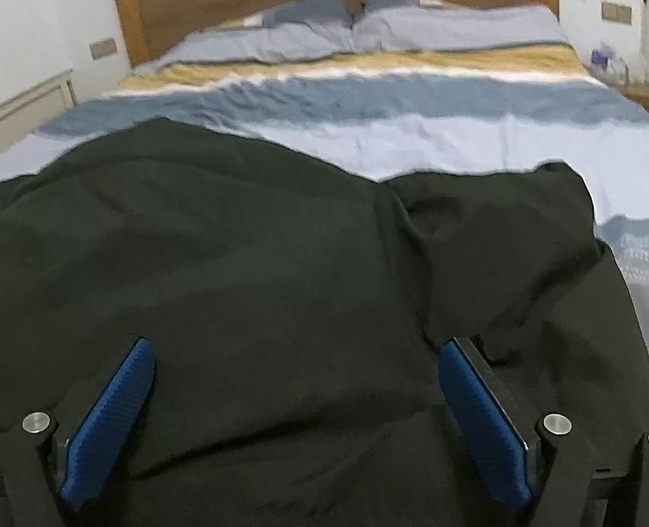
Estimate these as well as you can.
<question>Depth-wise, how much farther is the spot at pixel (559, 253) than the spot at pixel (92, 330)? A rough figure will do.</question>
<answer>4 cm</answer>
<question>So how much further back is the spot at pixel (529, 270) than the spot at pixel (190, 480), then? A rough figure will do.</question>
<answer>6 cm</answer>
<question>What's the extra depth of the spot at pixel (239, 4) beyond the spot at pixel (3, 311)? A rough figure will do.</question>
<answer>122 cm</answer>
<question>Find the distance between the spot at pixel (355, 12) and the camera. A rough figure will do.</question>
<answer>130 cm</answer>
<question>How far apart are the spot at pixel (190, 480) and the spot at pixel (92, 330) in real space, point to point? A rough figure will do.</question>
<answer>6 cm</answer>
